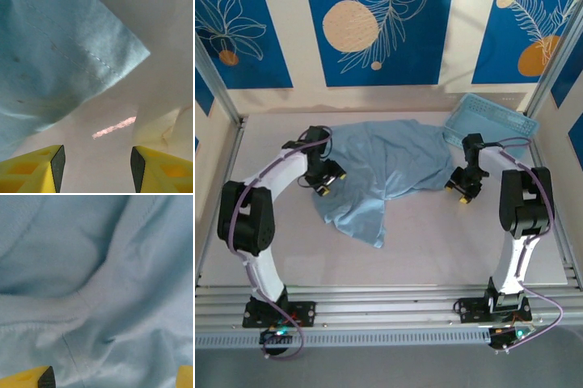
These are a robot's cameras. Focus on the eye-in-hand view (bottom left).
Looking at this frame, how far are the fingertips from the collar seen at <8, 314>? Tell me briefly. The collar seen at <8, 314> lies roughly 3.1 in from the fingertips.
